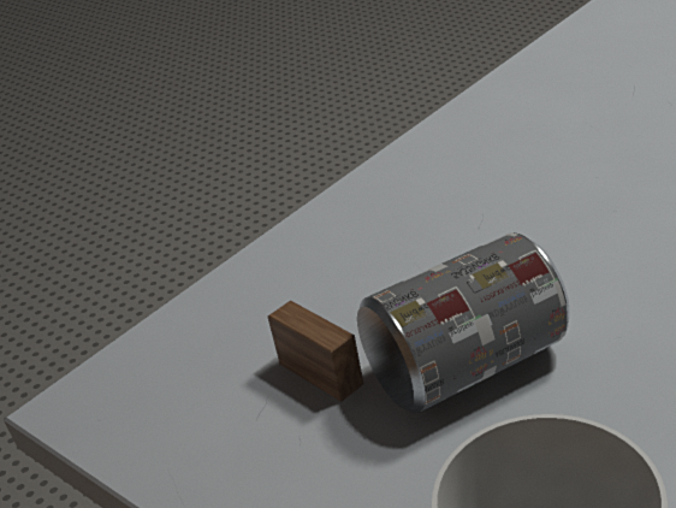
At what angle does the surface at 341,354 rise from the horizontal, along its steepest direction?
89 deg
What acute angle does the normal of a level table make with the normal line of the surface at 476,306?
40 deg
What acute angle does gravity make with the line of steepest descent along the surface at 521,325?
16 deg
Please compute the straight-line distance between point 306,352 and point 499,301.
125 mm
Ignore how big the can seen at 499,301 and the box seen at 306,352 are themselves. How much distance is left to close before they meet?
6 mm
